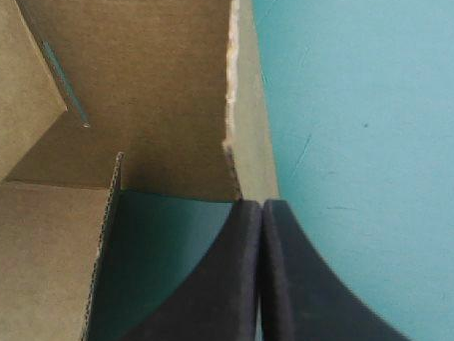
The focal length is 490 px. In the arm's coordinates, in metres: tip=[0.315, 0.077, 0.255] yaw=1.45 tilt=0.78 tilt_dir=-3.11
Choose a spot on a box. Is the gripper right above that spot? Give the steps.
Box: pixel (95, 43)
Where the gripper would land: (300, 283)
Error right in the image: about -0.081 m
Error up in the image: about 0.091 m
Image right, in the arm's axes = (cos(yaw), sin(yaw)) = (cos(1.45), sin(1.45)) = (0.121, 0.993)
Image up, in the arm's axes = (-sin(yaw), cos(yaw)) = (-0.993, 0.121)
Move = error right * image right + error up * image up = -0.081 * (0.121, 0.993) + 0.091 * (-0.993, 0.121) = (-0.100, -0.069) m
Target = tip + move = (0.315, 0.077) + (-0.100, -0.069) = (0.215, 0.008) m
Distance to move = sqrt((-0.100)^2 + (-0.069)^2) = 0.121 m
Lined up (within 0.02 m)? 0.121 >= 0.02, so no
